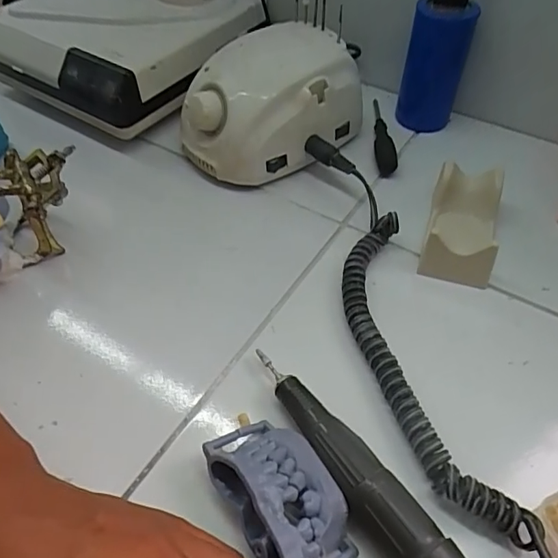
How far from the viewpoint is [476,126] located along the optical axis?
0.44 m

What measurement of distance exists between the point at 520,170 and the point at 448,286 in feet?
0.48

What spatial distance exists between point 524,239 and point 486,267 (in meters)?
0.06

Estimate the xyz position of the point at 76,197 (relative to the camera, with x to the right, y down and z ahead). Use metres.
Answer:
(-0.203, -0.082, 0.498)

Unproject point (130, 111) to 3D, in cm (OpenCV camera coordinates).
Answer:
(-11.6, -13.1, 38.7)

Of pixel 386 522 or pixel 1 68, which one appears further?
pixel 1 68

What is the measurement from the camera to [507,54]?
473 mm

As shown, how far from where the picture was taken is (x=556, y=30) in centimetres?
48.0

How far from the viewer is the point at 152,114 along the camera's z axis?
413mm

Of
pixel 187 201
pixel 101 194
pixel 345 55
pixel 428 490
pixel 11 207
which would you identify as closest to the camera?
pixel 428 490

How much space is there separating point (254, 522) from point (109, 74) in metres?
0.32

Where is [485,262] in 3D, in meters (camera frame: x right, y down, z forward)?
(0.136, -0.011, 0.325)

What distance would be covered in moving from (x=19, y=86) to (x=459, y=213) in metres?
0.39

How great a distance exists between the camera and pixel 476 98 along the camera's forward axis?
0.49 m

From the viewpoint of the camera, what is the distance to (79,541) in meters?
0.19

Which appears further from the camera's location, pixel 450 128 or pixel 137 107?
pixel 450 128

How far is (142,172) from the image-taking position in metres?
0.43

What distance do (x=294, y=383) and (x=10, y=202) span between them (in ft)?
0.77

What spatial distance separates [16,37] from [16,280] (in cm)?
21.9

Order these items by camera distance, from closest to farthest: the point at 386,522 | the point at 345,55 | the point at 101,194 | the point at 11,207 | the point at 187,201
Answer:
the point at 386,522
the point at 11,207
the point at 345,55
the point at 187,201
the point at 101,194

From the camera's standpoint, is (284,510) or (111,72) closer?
(284,510)

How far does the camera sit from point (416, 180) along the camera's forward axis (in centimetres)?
40.9

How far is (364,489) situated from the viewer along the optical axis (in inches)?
9.16
